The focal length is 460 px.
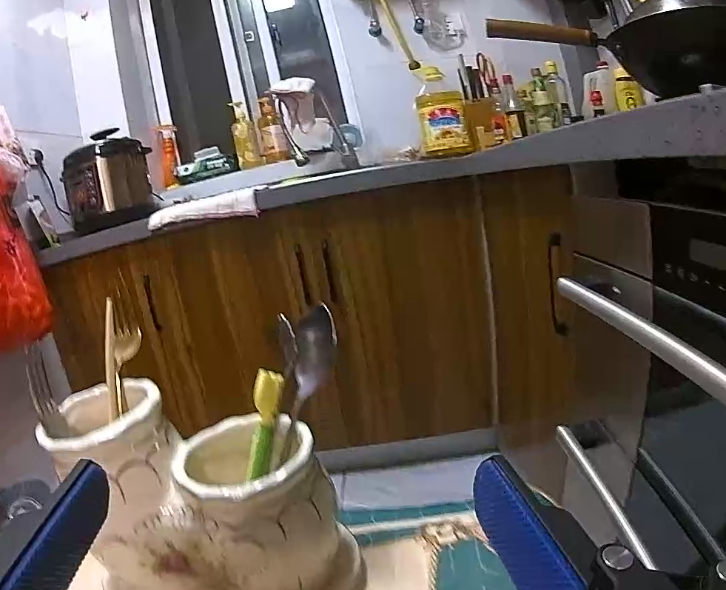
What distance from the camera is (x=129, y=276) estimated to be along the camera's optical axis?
42.31 inches

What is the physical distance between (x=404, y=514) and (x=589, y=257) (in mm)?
401

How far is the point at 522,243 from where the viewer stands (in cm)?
79.3

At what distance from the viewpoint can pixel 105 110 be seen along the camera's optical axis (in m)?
1.371

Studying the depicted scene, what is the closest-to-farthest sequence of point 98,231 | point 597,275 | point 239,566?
point 239,566 < point 597,275 < point 98,231

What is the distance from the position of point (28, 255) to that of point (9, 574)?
3.690 feet

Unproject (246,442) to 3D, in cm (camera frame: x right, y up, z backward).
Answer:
(-7.3, -9.3, -27.2)

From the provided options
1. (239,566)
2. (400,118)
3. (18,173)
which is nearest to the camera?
(239,566)

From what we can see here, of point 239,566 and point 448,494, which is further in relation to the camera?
point 448,494

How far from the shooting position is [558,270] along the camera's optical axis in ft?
2.101

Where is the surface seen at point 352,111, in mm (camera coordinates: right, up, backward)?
(-19, 678, -1594)

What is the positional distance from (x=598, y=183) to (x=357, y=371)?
0.775 meters

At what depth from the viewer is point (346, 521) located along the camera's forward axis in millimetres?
330

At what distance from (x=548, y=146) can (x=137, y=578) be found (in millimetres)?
607

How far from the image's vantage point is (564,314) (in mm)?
644

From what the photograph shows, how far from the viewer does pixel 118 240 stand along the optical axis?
3.407ft

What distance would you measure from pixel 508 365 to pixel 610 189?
58.5cm

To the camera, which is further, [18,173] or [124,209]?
[124,209]

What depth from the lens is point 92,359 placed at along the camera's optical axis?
1.127 metres

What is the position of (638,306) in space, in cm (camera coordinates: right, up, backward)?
(29.9, -0.4, -42.7)

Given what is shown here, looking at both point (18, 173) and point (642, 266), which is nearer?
point (642, 266)

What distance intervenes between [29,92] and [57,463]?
1.473m

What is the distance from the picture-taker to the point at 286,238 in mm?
1067
